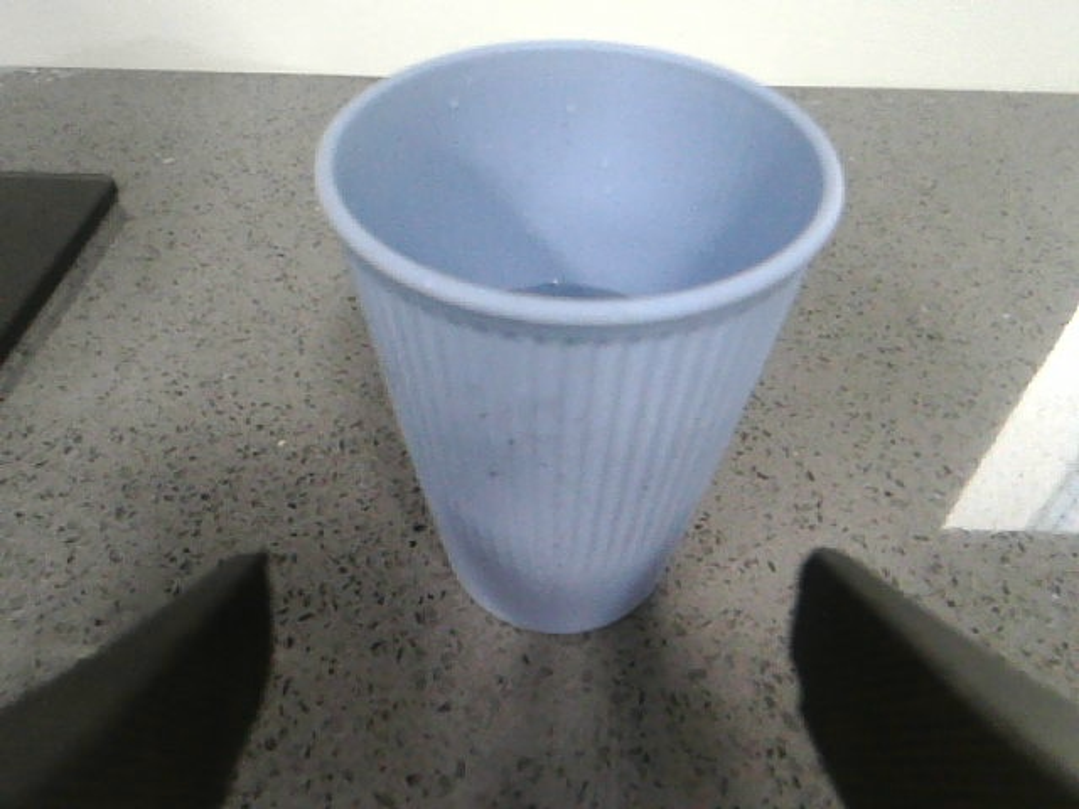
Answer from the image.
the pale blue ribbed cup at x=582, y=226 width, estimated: 75 millimeters
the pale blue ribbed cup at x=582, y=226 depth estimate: 181 millimeters
